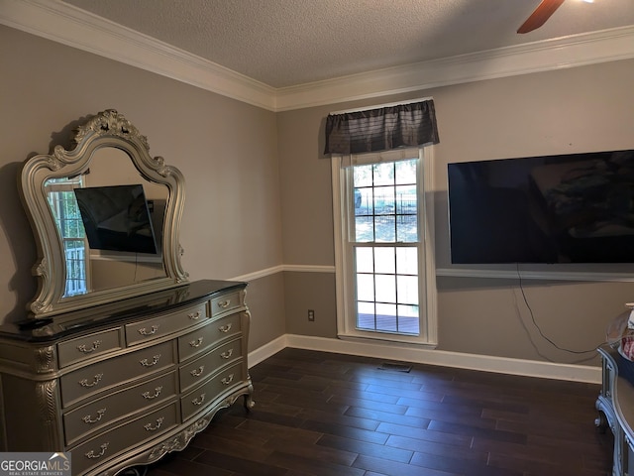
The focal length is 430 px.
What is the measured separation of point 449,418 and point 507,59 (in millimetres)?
2870

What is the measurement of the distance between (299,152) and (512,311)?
2548 mm

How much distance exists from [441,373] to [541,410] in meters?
0.89

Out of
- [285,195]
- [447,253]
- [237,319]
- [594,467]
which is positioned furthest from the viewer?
[285,195]

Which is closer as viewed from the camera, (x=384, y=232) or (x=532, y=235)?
(x=532, y=235)

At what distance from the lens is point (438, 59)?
378 centimetres

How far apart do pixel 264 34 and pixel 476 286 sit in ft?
8.84

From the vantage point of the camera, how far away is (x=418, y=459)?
8.39 ft

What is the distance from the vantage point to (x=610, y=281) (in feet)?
11.2

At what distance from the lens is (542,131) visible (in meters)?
3.56

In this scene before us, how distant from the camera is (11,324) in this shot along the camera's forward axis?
2225mm

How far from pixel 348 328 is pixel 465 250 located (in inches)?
58.1

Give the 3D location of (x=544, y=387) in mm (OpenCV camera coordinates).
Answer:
(1814, 1190, 3463)

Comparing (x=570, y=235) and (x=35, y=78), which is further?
(x=570, y=235)

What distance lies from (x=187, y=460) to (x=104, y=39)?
2710 mm

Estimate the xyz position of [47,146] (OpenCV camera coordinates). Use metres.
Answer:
(-1.56, -0.53, 2.50)

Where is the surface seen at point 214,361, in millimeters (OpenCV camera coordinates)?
(-697, 839, 2951)

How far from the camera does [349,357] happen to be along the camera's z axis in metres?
4.33

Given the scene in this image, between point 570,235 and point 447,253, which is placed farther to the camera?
point 447,253

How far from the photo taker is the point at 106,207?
274 cm

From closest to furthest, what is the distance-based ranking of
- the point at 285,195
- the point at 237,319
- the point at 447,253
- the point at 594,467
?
the point at 594,467, the point at 237,319, the point at 447,253, the point at 285,195

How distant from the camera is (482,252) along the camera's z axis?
360 centimetres

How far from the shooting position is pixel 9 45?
233cm
